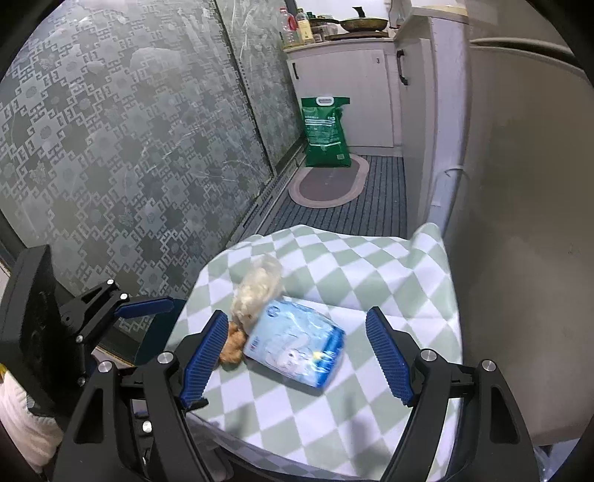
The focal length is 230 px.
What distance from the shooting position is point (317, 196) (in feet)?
3.573

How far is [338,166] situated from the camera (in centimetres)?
124.0

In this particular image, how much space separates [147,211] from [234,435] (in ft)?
1.778

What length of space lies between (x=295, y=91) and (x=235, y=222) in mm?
882

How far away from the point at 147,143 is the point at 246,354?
557mm

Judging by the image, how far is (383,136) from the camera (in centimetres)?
114.7

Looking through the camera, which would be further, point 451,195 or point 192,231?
point 192,231

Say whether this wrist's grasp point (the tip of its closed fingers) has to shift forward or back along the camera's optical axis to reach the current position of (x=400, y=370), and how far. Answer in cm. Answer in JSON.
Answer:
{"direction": "back", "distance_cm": 5.9}

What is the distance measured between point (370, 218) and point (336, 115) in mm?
639

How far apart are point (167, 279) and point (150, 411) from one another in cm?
61.6

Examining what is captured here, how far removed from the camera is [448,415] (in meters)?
0.107

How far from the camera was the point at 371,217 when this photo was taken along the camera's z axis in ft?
3.010

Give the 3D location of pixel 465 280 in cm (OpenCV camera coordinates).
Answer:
(29.0, 5.3, 30.9)

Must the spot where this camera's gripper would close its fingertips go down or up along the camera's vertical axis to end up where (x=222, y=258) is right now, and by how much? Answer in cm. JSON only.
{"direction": "up", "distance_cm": 2.6}

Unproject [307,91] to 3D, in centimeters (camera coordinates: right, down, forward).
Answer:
(6.1, -90.5, 106.6)

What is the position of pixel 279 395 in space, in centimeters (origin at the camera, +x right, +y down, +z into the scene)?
(-1.4, 12.2, 16.2)

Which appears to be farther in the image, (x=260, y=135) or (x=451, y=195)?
(x=260, y=135)

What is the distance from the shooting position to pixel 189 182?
1.983 feet

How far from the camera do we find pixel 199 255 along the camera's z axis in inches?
26.78

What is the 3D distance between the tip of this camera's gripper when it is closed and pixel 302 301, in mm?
88

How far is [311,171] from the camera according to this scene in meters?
1.254

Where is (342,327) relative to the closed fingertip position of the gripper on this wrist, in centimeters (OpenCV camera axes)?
(4.0, 3.1, 6.0)

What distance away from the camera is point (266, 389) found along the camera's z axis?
6.59 inches

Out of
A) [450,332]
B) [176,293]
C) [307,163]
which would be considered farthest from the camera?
[307,163]

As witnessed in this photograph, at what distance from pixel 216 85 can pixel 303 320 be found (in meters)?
0.805

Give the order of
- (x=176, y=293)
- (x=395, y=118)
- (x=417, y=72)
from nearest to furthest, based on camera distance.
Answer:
(x=417, y=72) < (x=176, y=293) < (x=395, y=118)

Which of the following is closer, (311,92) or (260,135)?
(260,135)
